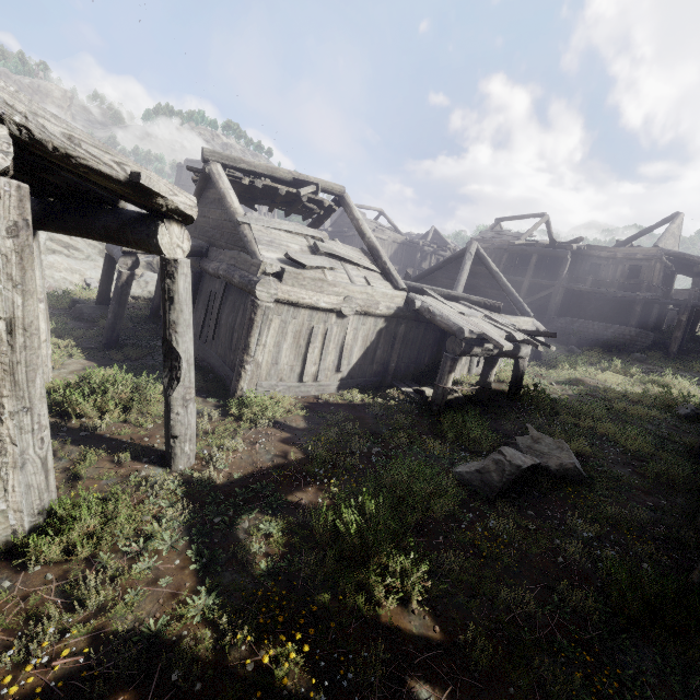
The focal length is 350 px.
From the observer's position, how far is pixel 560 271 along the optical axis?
25312 mm

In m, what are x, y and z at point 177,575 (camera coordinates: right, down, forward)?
(-1.95, 2.56, 3.97)

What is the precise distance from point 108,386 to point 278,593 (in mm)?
5339

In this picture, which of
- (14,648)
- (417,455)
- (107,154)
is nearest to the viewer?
(14,648)

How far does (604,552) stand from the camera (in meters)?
5.51

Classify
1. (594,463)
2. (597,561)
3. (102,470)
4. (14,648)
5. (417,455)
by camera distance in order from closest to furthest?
(14,648) < (597,561) < (102,470) < (417,455) < (594,463)

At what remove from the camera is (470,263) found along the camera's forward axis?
1828 cm

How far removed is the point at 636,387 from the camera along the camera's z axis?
1603 cm

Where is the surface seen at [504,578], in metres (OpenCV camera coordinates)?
(2.06, 3.03, 4.65)

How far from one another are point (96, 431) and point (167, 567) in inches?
142

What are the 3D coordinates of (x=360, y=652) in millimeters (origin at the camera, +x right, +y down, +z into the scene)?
(104, 3034, 3512)

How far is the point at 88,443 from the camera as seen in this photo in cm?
604

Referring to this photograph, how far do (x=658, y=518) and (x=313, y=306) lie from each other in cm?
848

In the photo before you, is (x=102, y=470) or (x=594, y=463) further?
(x=594, y=463)

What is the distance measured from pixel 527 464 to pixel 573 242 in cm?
2625

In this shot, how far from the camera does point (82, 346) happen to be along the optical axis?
10.7 m

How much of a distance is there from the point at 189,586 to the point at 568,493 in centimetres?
698

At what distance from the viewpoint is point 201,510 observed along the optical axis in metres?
5.00

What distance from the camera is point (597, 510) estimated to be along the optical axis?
20.7 feet

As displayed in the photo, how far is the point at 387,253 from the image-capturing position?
37.8m

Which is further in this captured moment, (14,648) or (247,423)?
(247,423)

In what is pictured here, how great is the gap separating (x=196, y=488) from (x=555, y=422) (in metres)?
9.97
